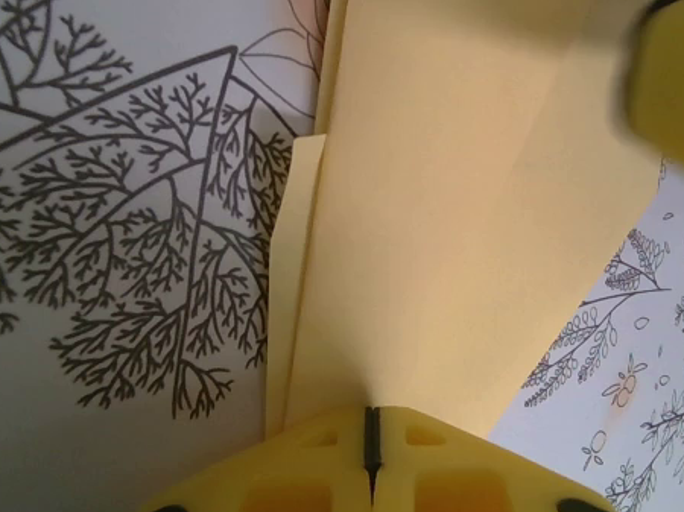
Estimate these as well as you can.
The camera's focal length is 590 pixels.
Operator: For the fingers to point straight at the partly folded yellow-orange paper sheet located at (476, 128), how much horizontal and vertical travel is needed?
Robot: Just 0.7 inches right and 1.7 inches up.
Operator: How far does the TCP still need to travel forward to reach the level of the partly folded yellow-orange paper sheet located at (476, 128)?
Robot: About 1.0 inches along the axis.
